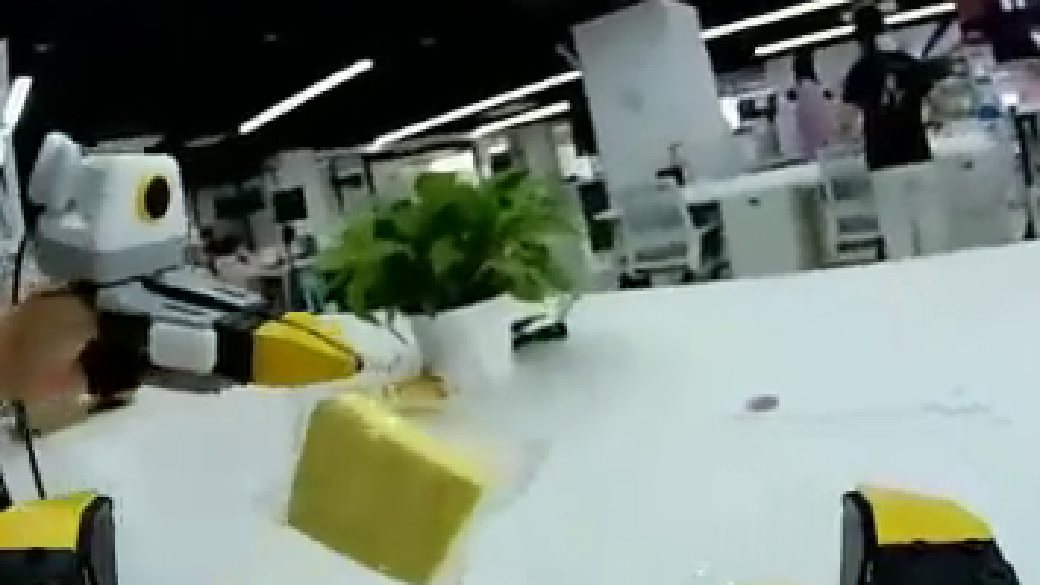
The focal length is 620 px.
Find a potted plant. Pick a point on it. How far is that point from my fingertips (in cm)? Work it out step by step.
Where the fingertips would meet: pixel (528, 484), depth ≈ 12.8 cm
Potted plant: pixel (436, 257), depth ≈ 78.2 cm
Ahead = object depth - fingertip depth = 78.2 - 12.8 = 65.4 cm
Right of the fingertips ≈ -6.3 cm
Down from the fingertips ≈ -2.3 cm
Straight-line distance = √(ahead² + right² + down²) = √(65.4² + (-6.3)² + (-2.3)²) = 65.7 cm
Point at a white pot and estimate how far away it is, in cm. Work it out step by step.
Position in the image: (462, 342)
Edges: (423, 358), (509, 337)
Span in pixels = √((509 - 423)² + (358 - 337)²) = 89 px
True span ≈ 12.8 cm
Depth = focal length · true span / span in pixels = 620 · 12.8 / 89 = 89.2 cm
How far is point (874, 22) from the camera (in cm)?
240.1
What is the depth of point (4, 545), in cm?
7.1
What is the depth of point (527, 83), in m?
5.57
